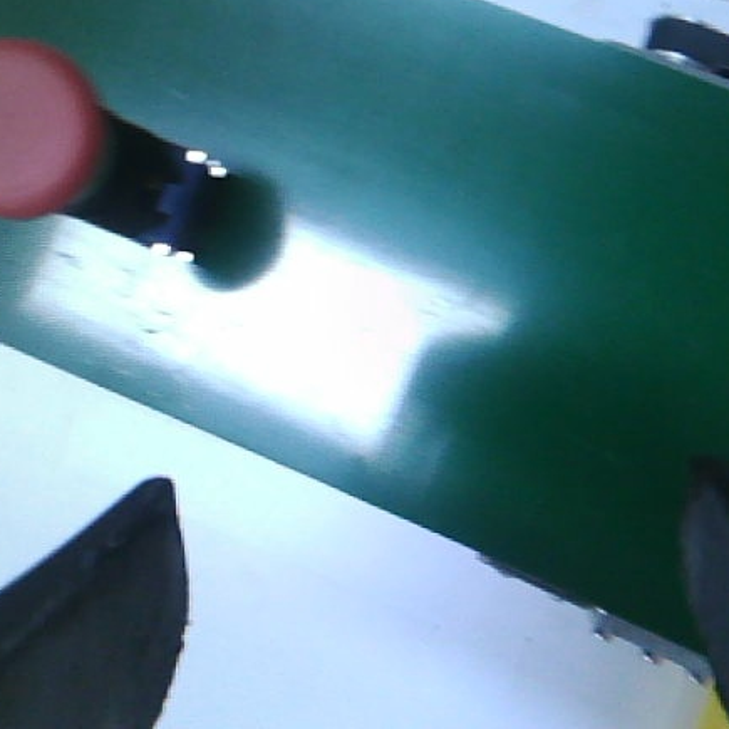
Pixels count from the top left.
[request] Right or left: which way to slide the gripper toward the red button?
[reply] Left.
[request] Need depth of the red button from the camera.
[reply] 6.0 inches.
